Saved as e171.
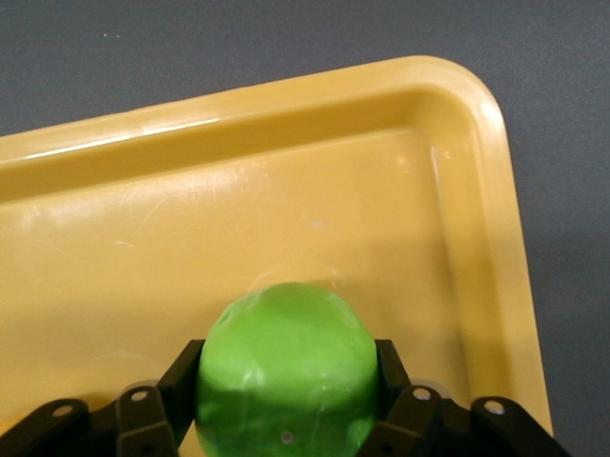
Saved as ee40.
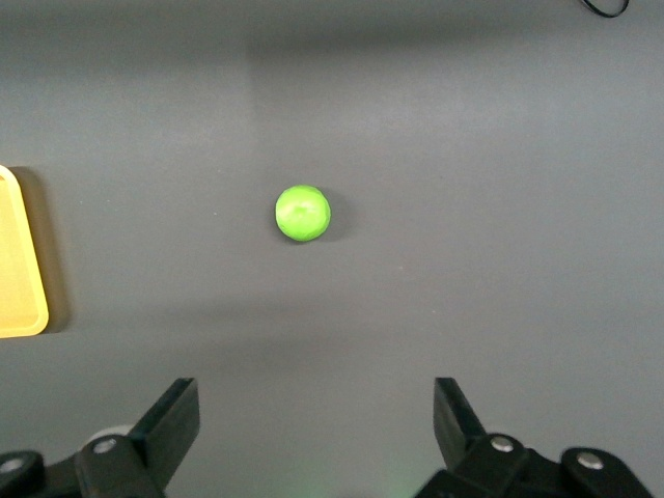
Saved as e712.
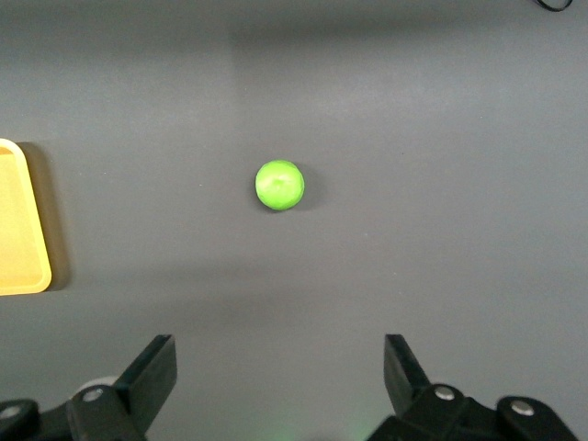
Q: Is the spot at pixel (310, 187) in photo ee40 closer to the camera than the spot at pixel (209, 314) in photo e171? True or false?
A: false
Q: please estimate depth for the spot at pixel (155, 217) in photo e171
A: 0.185m
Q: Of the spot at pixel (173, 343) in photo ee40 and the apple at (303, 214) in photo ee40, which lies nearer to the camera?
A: the apple at (303, 214) in photo ee40
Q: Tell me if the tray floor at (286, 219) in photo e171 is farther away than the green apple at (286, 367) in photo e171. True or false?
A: true
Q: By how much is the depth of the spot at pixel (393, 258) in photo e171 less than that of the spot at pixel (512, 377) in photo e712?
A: 0.475m
